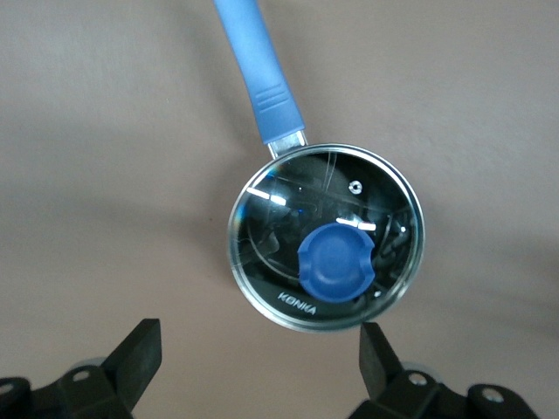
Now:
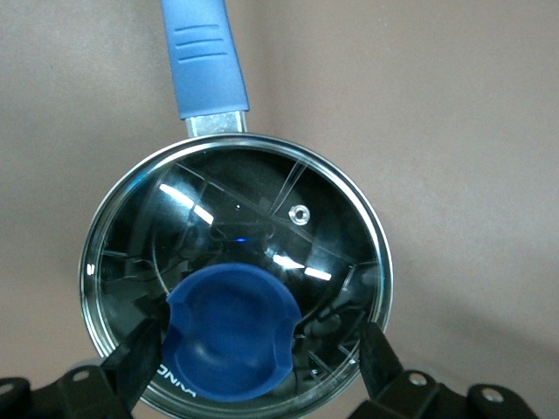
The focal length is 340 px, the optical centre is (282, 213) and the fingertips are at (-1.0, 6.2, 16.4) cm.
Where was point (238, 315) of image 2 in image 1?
[338, 252]
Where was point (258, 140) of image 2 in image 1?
[318, 147]
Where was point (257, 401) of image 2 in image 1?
[353, 307]
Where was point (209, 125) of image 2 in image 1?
[283, 144]
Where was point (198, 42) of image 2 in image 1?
[271, 97]
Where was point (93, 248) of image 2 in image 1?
[232, 239]
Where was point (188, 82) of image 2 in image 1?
[266, 122]
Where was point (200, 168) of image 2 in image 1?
[282, 172]
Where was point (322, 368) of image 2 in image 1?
[382, 290]
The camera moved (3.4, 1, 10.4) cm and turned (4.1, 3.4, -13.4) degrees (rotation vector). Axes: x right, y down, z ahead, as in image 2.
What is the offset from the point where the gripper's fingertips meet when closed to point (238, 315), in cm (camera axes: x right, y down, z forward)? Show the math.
Match in image 1: (338, 252)
Lens distortion: small
Corrected for the turn = (338, 252) rotated by (-4.1, -3.4, 13.4) degrees = (305, 286)
Parallax in x = 305 - 238 = 67 px
Pixels from centre = 305 - 282 = 23 px
Depth = (focal length · move right - pixels from centre · move ahead) / parallax = (340 · 3.4 - 23 · 10.4) / 67 = (1156 - 239.2) / 67 = 916.8 / 67 = 13.7 cm
Right of the camera = (x - centre x) · depth / focal length = (238 - 282) · 13.7 / 340 = -1.8 cm
Down from the camera = (y - centre y) · depth / focal length = (315 - 213) · 13.7 / 340 = 4.1 cm
From the fingertips = (right, down, depth) - fingertips = (-1.8, 4.1, 13.7) - (-1.0, 6.2, 16.4) = (-0.8, -2.1, -2.7) cm
Between the fingers? no
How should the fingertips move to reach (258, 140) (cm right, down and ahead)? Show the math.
Match in image 1: (318, 147)
Lens distortion: small
Corrected for the turn = (318, 147) rotated by (-4.1, -3.4, 13.4) degrees = (309, 180)
Parallax in x = 309 - 258 = 51 px
Pixels from centre = 309 - 282 = 27 px
Depth = (focal length · move right - pixels from centre · move ahead) / parallax = (340 · 3.4 - 27 · 10.4) / 51 = (1156 - 280.8) / 51 = 875.2 / 51 = 17.2 cm
Right of the camera = (x - centre x) · depth / focal length = (258 - 282) · 17.2 / 340 = -1.2 cm
Down from the camera = (y - centre y) · depth / focal length = (140 - 213) · 17.2 / 340 = -3.7 cm
From the fingertips = (right, down, depth) - fingertips = (-1.2, -3.7, 17.2) - (-1.0, 6.2, 16.4) = (-0.2, -9.9, 0.8) cm
Between the fingers? no
